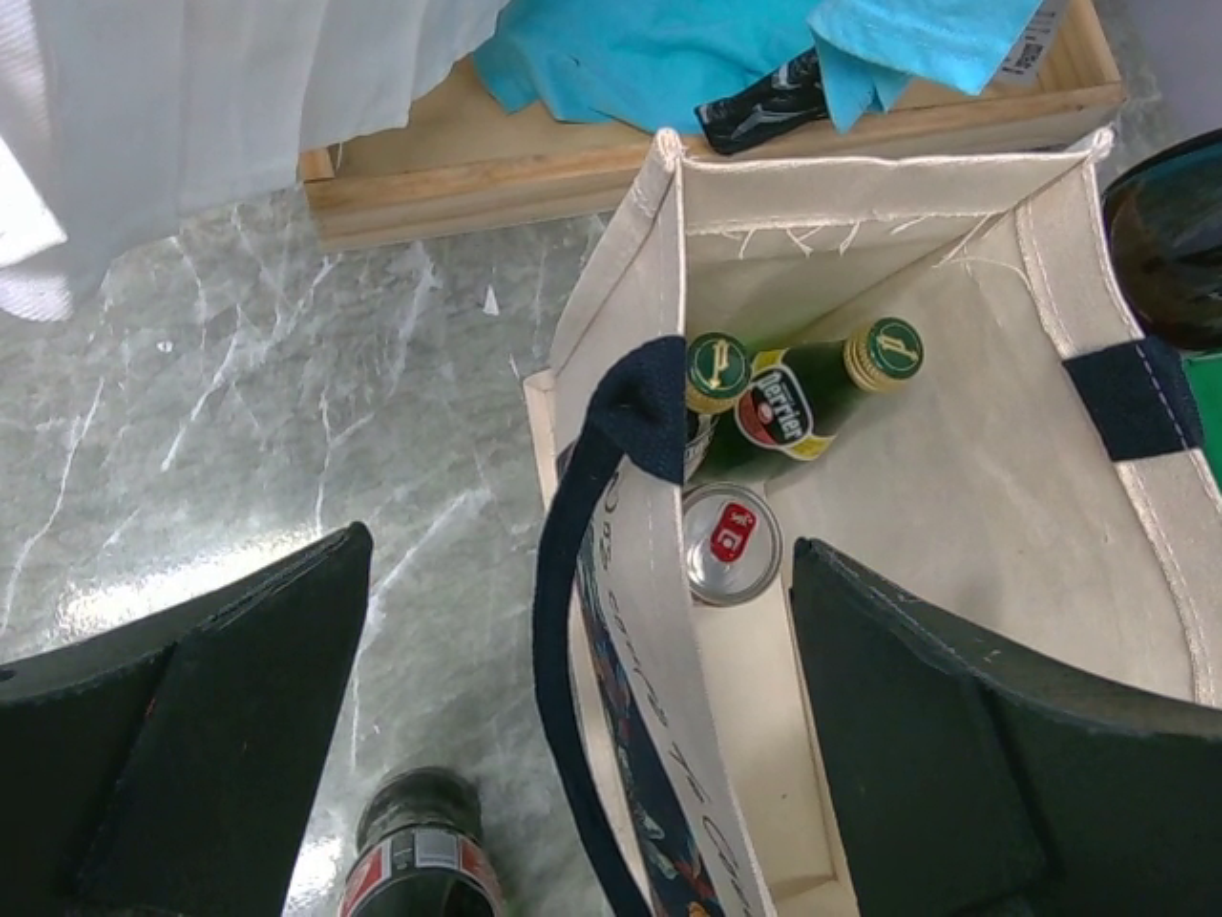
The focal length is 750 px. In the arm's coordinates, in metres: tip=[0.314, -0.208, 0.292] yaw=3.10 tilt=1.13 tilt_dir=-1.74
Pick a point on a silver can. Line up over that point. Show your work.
Silver can: pixel (730, 543)
Where the gripper would land: (463, 606)
Offset right in the image ≈ 0.097 m
Offset up in the image ≈ 0.023 m
Image right, in the arm's axes = (cos(yaw), sin(yaw)) = (cos(3.10), sin(3.10)) = (-0.999, 0.042)
Image up, in the arm's axes = (-sin(yaw), cos(yaw)) = (-0.042, -0.999)
Move = offset right · image right + offset up · image up = 0.097 · (-0.999, 0.042) + 0.023 · (-0.042, -0.999) = (-0.098, -0.019) m
Goal = tip + move = (0.314, -0.208) + (-0.098, -0.019) = (0.216, -0.227) m
Distance to move = √((-0.098)² + (-0.019)²) = 0.100 m
Lined up before moving (within 0.02 m)? 0.100 ≥ 0.02, so no
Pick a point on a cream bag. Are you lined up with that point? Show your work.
Cream bag: pixel (955, 438)
Where the gripper would land: (463, 606)
Offset right in the image ≈ 0.185 m
Offset up in the image ≈ 0.067 m
Image right, in the arm's axes = (cos(yaw), sin(yaw)) = (cos(3.10), sin(3.10)) = (-0.999, 0.042)
Image up, in the arm's axes = (-sin(yaw), cos(yaw)) = (-0.042, -0.999)
Move = offset right · image right + offset up · image up = 0.185 · (-0.999, 0.042) + 0.067 · (-0.042, -0.999) = (-0.188, -0.059) m
Goal = tip + move = (0.314, -0.208) + (-0.188, -0.059) = (0.126, -0.267) m
Distance to move = √((-0.188)² + (-0.059)²) = 0.197 m
Lined up (within 0.02 m)? 0.197 ≥ 0.02, so no
